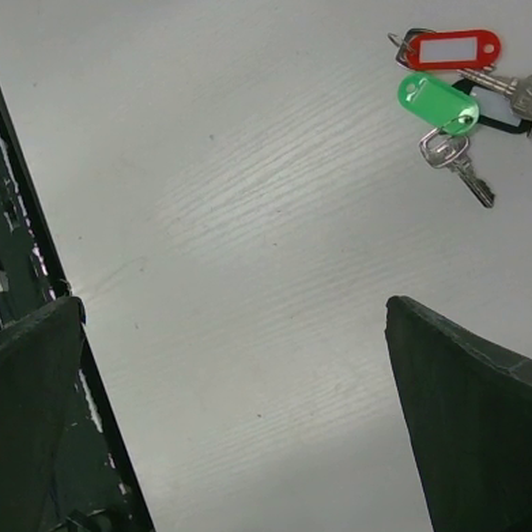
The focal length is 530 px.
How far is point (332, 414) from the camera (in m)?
0.317
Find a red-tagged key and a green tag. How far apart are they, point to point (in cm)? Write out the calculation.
Red-tagged key: at (472, 48), depth ~ 29.0 cm
Green tag: at (429, 98), depth ~ 29.6 cm
Offset across the image ~ 3.4 cm
Depth offset = 29.6 - 29.0 = 0.6 cm
Distance = sqrt(offset across the image**2 + depth offset**2) = sqrt(3.4**2 + 0.6**2) = 3.5 cm
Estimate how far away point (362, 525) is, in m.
0.307
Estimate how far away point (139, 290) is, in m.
0.374
